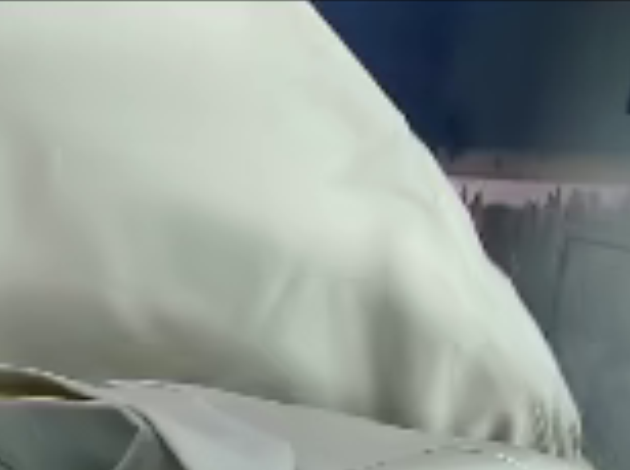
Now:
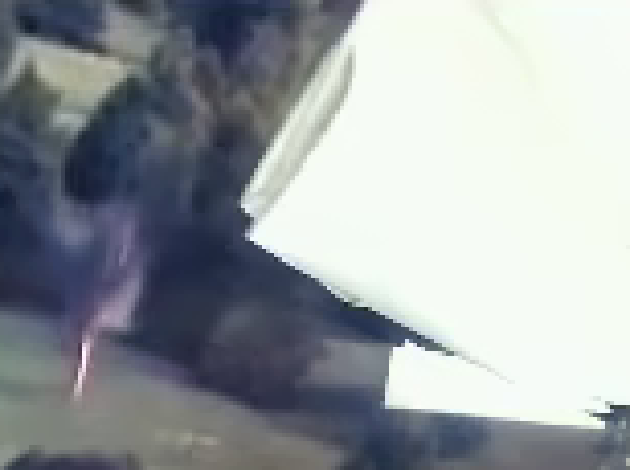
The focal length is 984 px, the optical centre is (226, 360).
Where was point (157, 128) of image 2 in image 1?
out of view
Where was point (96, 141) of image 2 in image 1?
out of view
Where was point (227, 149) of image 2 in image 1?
out of view
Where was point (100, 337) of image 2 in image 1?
out of view
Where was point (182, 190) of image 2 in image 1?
out of view
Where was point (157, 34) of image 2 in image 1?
out of view
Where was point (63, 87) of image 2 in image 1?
out of view
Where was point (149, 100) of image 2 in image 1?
out of view
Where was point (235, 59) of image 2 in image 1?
out of view
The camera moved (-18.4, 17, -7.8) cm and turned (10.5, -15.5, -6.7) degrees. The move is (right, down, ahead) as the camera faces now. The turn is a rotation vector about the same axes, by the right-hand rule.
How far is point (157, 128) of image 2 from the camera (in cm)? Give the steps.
Same point in image 1: out of view, so can't triangulate
Depth ~ 33.2 cm
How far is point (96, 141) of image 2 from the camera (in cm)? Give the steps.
Same point in image 1: out of view, so can't triangulate
Depth ~ 32.5 cm
